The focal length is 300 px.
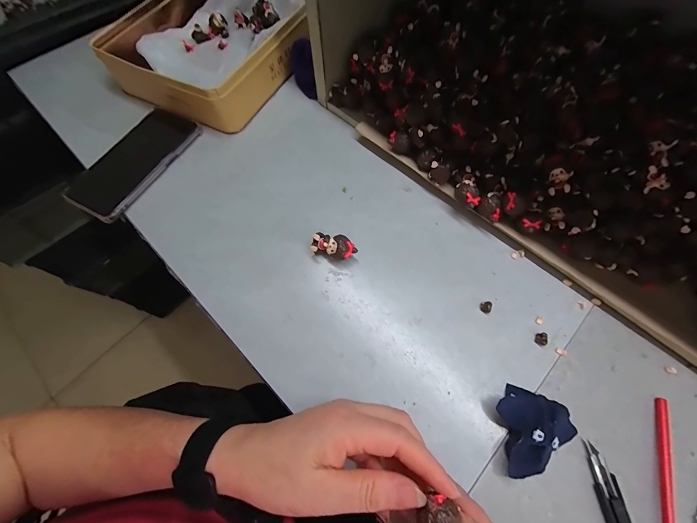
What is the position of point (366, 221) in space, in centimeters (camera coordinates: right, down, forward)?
(2.0, -4.5, 33.6)

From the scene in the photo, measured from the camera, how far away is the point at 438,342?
0.913 ft

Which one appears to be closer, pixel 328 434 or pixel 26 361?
pixel 328 434

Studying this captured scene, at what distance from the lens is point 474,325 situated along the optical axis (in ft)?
0.931

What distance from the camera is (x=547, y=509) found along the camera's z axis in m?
0.224

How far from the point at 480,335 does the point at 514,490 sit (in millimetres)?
117

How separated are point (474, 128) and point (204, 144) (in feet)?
1.045

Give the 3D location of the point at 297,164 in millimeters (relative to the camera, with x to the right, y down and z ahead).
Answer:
(-59, -112, 349)

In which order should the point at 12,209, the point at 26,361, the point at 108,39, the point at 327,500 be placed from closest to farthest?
the point at 327,500
the point at 108,39
the point at 12,209
the point at 26,361

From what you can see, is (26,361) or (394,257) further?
(26,361)

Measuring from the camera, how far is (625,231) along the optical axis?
11.32 inches

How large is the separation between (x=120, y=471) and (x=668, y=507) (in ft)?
1.293

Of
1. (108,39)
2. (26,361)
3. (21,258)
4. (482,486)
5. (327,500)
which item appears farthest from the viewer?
(26,361)

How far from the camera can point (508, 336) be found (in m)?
0.280

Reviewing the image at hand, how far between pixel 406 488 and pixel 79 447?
234 mm

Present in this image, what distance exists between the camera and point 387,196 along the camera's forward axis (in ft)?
1.135

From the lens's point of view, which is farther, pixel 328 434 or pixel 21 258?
pixel 21 258

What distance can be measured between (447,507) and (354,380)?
0.109m

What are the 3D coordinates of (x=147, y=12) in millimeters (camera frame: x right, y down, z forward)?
(-275, -341, 413)

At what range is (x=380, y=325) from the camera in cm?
28.5

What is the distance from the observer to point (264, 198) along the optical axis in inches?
13.20

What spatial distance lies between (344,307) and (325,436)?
124mm

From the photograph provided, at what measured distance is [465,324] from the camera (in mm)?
285
